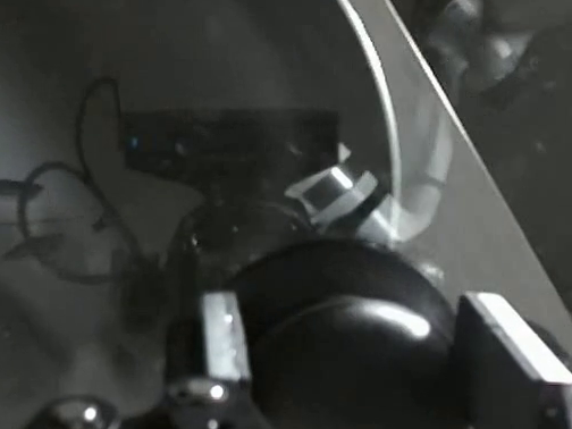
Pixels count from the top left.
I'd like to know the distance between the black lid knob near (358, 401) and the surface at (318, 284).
Approximately 2.4 centimeters.
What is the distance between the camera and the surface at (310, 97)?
The surface at (310, 97) sits about 21.0 centimeters away.
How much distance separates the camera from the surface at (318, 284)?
The surface at (318, 284) sits about 16.4 centimeters away.
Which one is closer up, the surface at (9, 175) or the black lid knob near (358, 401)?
Should be the black lid knob near (358, 401).
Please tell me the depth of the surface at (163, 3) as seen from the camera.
The depth is 20.2 centimeters.
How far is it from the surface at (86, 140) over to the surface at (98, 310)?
That's roughly 4.3 centimeters.
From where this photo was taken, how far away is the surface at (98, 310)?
20.8 centimeters, roughly.
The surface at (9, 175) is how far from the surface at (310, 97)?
Close to 7.7 centimeters.
